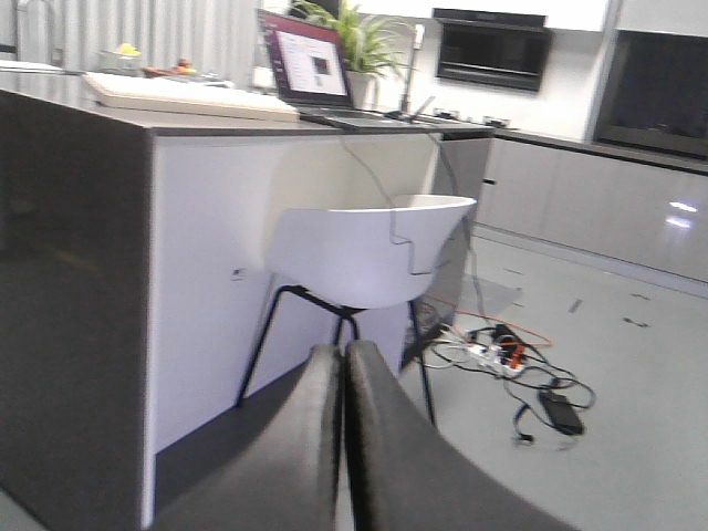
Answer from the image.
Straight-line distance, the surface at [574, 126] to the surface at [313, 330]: 3.20 m.
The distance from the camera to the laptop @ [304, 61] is 1.42 m.
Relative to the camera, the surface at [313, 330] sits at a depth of 2.00 m.
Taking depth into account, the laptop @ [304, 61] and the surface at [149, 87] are 0.51 m apart.
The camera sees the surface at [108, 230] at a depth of 0.89 m.
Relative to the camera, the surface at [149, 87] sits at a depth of 1.01 m.
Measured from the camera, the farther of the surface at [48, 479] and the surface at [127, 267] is the surface at [48, 479].
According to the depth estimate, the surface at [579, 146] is 3.78 m from the camera.
